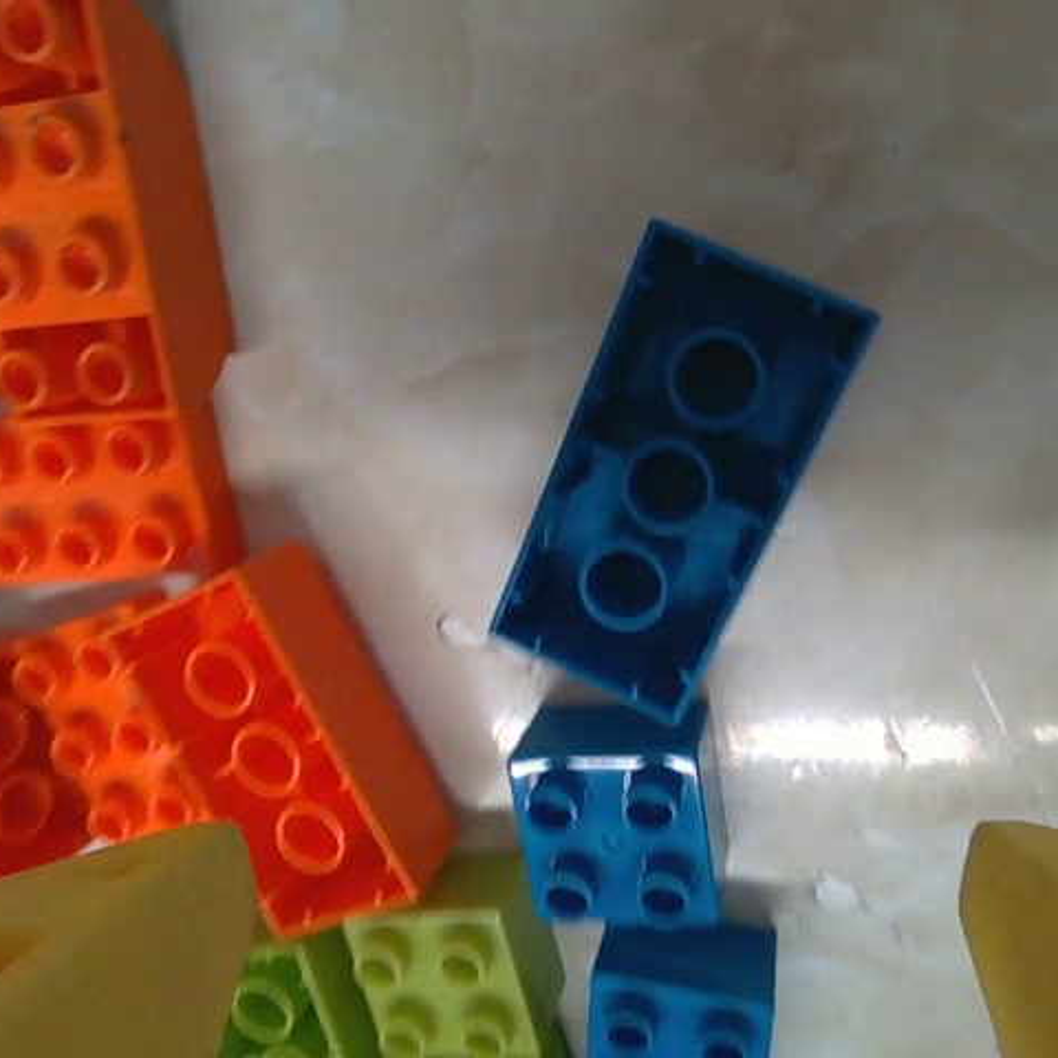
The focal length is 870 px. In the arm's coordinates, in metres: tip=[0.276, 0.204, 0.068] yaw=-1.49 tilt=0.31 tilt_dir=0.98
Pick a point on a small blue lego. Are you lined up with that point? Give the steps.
Small blue lego: at (613, 812)
Going straight down, the gripper lands at: (664, 718)
Error right in the picture ≈ -0.009 m
Error up in the picture ≈ -0.019 m
Picture right, in the arm's axes = (cos(yaw), sin(yaw)) = (cos(-1.49), sin(-1.49)) = (0.081, -0.997)
Picture up, in the arm's axes = (-sin(yaw), cos(yaw)) = (0.997, 0.081)
Move = error right × picture right + error up × picture up = -0.009 × (0.081, -0.997) + (-0.019) × (0.997, 0.081) = (-0.020, 0.007) m
Target = tip + move = (0.276, 0.204) + (-0.020, 0.007) = (0.256, 0.211) m
Distance to move = √((-0.020)² + 0.007²) = 0.021 m
Lined up (within 0.02 m)? 0.021 ≥ 0.02, so no
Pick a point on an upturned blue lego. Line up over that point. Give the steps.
Upturned blue lego: at (684, 497)
Going straight down, the gripper lands at: (664, 718)
Error right in the picture ≈ 0.002 m
Error up in the picture ≈ 0.032 m
Picture right, in the arm's axes = (cos(yaw), sin(yaw)) = (cos(-1.49), sin(-1.49)) = (0.081, -0.997)
Picture up, in the arm's axes = (-sin(yaw), cos(yaw)) = (0.997, 0.081)
Move = error right × picture right + error up × picture up = 0.002 × (0.081, -0.997) + 0.032 × (0.997, 0.081) = (0.032, 0.001) m
Target = tip + move = (0.276, 0.204) + (0.032, 0.001) = (0.308, 0.205) m
Distance to move = √(0.032² + 0.001²) = 0.032 m
Lined up already (within 0.02 m)? 0.032 ≥ 0.02, so no
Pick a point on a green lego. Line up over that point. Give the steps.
Green lego: at (426, 992)
Going straight down, the gripper lands at: (664, 718)
Error right in the picture ≈ -0.043 m
Error up in the picture ≈ -0.062 m
Picture right, in the arm's axes = (cos(yaw), sin(yaw)) = (cos(-1.49), sin(-1.49)) = (0.081, -0.997)
Picture up, in the arm's axes = (-sin(yaw), cos(yaw)) = (0.997, 0.081)
Move = error right × picture right + error up × picture up = -0.043 × (0.081, -0.997) + (-0.062) × (0.997, 0.081) = (-0.065, 0.038) m
Target = tip + move = (0.276, 0.204) + (-0.065, 0.038) = (0.211, 0.242) m
Distance to move = √((-0.065)² + 0.038²) = 0.075 m
Lined up already (within 0.02 m)? 0.075 ≥ 0.02, so no
